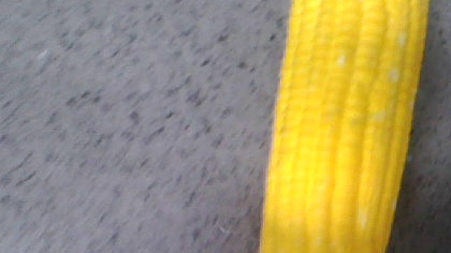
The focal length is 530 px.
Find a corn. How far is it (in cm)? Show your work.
Pixel: (351, 67)
Edge pixels: (267, 176), (396, 196)
Size in the image = sqrt((396 - 267)^2 + (196 - 176)^2) = 131 px
Real size ≈ 4.6 cm
Depth = focal length * real size / size in the image = 530 * 4.6 / 131 = 18.6 cm
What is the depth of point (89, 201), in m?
0.217
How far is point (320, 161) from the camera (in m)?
0.177
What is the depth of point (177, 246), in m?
0.216
